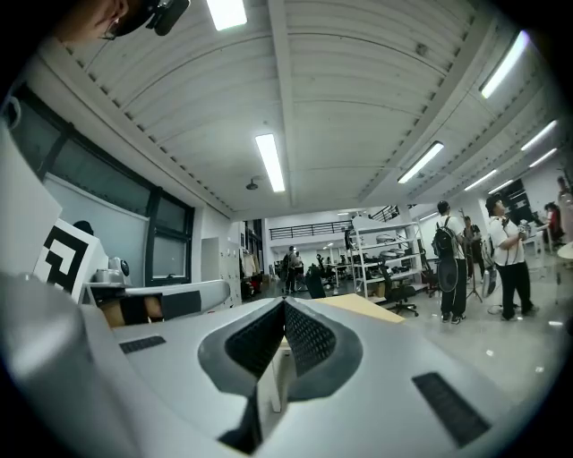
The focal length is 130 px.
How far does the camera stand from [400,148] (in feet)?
5.25

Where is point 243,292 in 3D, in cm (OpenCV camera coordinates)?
(-116.2, 169.7, 353.2)

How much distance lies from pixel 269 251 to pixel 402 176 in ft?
15.98

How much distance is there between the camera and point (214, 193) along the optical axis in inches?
105.52

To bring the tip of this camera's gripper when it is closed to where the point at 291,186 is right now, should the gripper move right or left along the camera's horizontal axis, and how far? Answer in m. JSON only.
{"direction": "right", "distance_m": 0.118}

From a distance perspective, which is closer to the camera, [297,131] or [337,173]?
[297,131]

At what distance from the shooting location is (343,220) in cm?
534.0

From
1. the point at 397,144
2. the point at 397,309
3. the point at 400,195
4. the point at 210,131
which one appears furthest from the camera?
the point at 400,195

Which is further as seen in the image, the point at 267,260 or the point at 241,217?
the point at 267,260

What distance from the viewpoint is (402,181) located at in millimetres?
2031

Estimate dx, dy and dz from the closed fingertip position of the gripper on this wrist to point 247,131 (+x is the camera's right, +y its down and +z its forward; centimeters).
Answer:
(-45.6, -128.4, 129.7)

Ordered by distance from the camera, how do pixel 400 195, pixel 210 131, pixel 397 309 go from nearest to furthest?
pixel 210 131
pixel 397 309
pixel 400 195

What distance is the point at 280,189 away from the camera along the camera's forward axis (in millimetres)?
2199

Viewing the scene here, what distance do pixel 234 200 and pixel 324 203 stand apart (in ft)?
7.47

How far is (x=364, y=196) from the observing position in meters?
3.09

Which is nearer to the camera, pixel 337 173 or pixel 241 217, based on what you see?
pixel 337 173

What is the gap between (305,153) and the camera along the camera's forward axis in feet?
6.18

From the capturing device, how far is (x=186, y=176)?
189.7 centimetres

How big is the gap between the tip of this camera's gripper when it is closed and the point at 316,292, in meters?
1.96

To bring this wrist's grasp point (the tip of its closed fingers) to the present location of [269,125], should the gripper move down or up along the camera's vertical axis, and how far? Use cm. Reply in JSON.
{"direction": "up", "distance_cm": 131.8}

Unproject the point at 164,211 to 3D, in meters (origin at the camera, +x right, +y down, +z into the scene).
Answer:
(-2.126, -0.353, 1.903)

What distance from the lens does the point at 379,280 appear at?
2.49 m

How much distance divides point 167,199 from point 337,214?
5546mm

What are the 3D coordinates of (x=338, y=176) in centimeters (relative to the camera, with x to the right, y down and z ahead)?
(106.2, -109.5, 248.9)

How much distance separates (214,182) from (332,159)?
214.3 cm

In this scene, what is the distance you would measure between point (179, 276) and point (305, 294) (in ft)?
10.62

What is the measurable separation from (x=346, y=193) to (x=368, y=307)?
2832 mm
